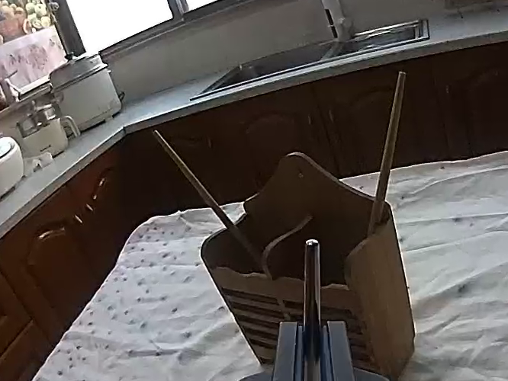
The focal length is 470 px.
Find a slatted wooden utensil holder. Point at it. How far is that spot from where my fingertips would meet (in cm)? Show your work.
Where the fingertips would meet: at (309, 341), depth ≈ 12.9 cm
Slatted wooden utensil holder: at (302, 204), depth ≈ 38.6 cm
Ahead = object depth - fingertip depth = 38.6 - 12.9 = 25.7 cm
Right of the fingertips ≈ -0.4 cm
Down from the fingertips ≈ -4.3 cm
Straight-line distance = √(ahead² + right² + down²) = √(25.7² + (-0.4)² + (-4.3)²) = 26.1 cm
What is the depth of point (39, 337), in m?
1.13
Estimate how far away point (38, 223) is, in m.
1.19
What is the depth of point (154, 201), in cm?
171.2
